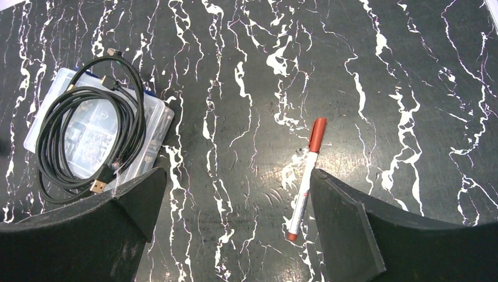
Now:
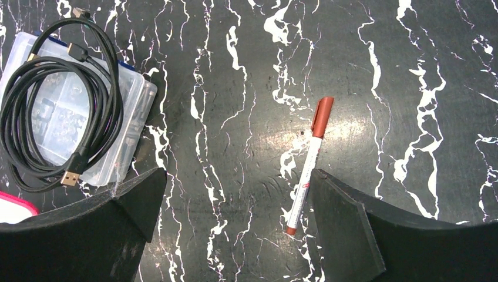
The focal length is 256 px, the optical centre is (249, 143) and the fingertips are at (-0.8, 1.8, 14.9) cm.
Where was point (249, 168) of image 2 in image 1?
[254, 181]
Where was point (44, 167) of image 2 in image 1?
[72, 179]
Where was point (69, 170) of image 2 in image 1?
[98, 179]
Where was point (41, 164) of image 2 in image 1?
[69, 177]
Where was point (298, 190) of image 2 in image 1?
[298, 199]
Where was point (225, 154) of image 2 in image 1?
[233, 169]
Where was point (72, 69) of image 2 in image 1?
[105, 96]
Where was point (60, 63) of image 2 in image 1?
[95, 92]
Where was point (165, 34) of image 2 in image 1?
[182, 69]
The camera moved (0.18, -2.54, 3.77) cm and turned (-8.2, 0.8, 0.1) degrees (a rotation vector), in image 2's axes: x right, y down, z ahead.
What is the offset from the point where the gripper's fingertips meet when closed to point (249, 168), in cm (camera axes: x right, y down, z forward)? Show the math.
In image 1: (254, 181)
Lens distortion: small
With the camera's turn undone = (254, 181) rotated by (8.2, -0.8, -0.1) degrees = (250, 144)
Disparity in y = 144 - 168 = -24 px
Pixels from centre = 144 - 143 = 1 px
Depth = (focal length * move down - pixels from centre * move ahead) / disparity = (256 * (-2.54) - 1 * 3.77) / (-24) = (-650.24 - 3.77) / (-24) = -654.01 / (-24) = 27.3 cm
Right of the camera = (x - centre x) * depth / focal length = (249 - 249) * 27.3 / 256 = 0.0 cm
Down from the camera = (y - centre y) * depth / focal length = (168 - 143) * 27.3 / 256 = 2.7 cm
From the fingertips = (right, down, depth) - fingertips = (0.0, 2.7, 27.3) - (-0.8, 1.8, 14.9) = (0.8, 0.9, 12.4) cm
Between the fingers? no
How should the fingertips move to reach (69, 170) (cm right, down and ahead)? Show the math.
In image 1: (98, 179)
Lens distortion: small
With the camera's turn undone = (98, 179) rotated by (8.2, -0.8, -0.1) degrees = (95, 143)
Disparity in y = 143 - 170 = -27 px
Pixels from centre = 143 - 143 = 0 px
Depth = (focal length * move down - pixels from centre * move ahead) / disparity = (256 * (-2.54) - 0 * 3.77) / (-27) = (-650.24 - 0) / (-27) = -650.24 / (-27) = 24.1 cm
Right of the camera ≈ -17.2 cm
Down from the camera ≈ 2.5 cm
From the fingertips = (right, down, depth) - fingertips = (-17.2, 2.5, 24.1) - (-0.8, 1.8, 14.9) = (-16.4, 0.7, 9.2) cm
Between the fingers? no
